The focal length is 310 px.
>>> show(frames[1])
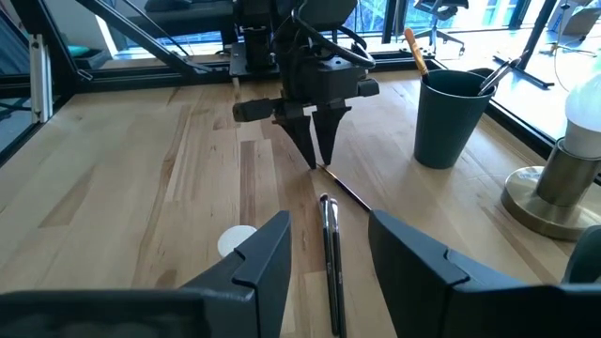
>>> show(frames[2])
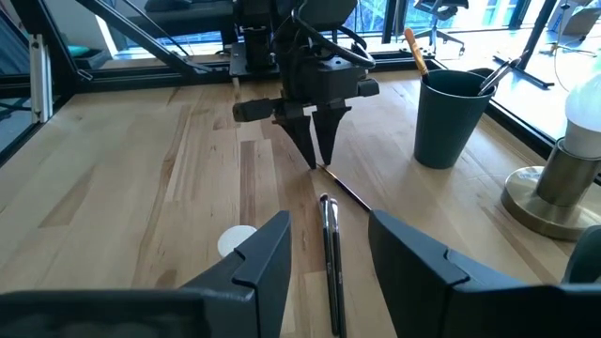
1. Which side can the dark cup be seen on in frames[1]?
right
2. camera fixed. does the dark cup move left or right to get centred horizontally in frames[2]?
left
